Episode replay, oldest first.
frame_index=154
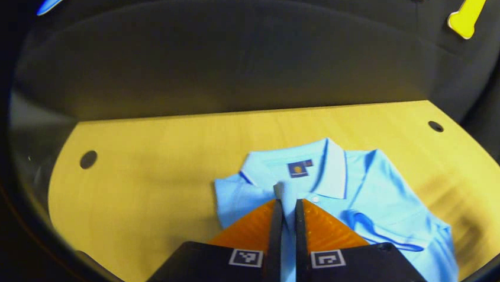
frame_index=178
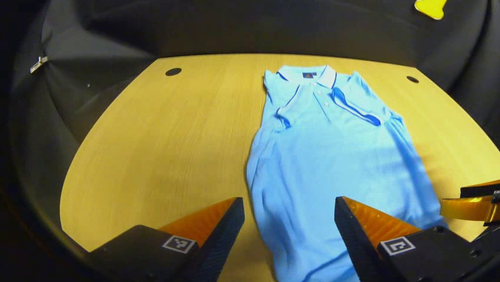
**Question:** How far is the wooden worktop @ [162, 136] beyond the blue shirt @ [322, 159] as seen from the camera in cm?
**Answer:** 5.2

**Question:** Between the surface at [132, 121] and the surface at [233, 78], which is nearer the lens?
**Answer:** surface at [132, 121]

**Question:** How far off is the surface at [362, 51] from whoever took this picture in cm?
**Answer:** 51.0

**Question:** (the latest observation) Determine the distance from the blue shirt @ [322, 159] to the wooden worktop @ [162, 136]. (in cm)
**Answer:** 28.9

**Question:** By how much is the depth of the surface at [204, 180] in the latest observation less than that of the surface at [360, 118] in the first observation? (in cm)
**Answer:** 8.8

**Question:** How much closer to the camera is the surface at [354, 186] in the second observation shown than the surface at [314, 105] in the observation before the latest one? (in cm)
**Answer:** 12.7

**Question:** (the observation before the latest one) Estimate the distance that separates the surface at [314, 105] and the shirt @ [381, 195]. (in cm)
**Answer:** 24.6

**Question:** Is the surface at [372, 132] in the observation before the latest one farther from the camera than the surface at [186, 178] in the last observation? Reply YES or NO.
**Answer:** YES.

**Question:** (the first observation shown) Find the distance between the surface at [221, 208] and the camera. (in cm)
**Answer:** 23.4

